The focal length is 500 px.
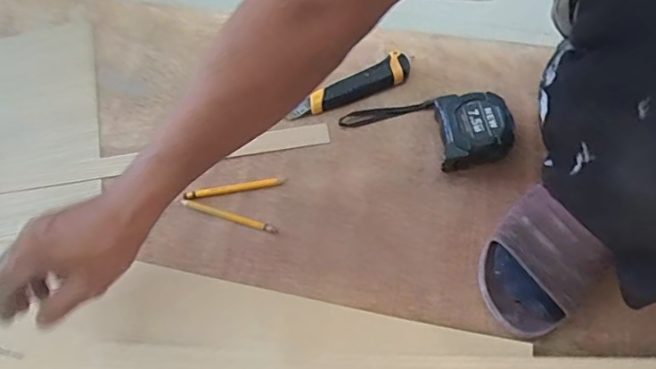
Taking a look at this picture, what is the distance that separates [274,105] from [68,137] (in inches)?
13.80

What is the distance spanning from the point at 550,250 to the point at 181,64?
0.489 metres

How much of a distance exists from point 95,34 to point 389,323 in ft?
1.772

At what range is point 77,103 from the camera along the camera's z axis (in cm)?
62.9

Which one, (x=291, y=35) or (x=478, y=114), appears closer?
(x=291, y=35)

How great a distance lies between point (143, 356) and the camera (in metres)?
0.480

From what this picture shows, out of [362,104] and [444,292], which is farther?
[362,104]

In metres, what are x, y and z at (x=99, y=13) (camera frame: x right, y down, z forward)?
(-0.317, -0.237, 0.699)

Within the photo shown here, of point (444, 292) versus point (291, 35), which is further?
point (444, 292)

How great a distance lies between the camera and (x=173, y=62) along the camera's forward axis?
2.153 ft

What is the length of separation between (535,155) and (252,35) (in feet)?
1.187

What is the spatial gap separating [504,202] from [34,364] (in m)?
0.500

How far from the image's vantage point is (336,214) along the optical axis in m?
0.552

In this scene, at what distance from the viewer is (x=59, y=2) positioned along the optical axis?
0.695 meters

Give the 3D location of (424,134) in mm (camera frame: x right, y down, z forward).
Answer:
(113, -59, 586)

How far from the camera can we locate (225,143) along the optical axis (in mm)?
392

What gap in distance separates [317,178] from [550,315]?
0.896 ft

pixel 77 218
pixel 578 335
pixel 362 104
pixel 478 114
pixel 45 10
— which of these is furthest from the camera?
pixel 45 10

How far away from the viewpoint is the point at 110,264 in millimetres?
397

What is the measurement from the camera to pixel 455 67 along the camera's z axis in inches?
25.09

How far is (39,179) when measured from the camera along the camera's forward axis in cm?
58.3

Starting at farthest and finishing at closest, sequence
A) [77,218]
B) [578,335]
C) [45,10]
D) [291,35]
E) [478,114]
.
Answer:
1. [45,10]
2. [478,114]
3. [578,335]
4. [77,218]
5. [291,35]

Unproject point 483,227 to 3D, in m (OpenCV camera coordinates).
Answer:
(0.165, 0.046, 0.536)
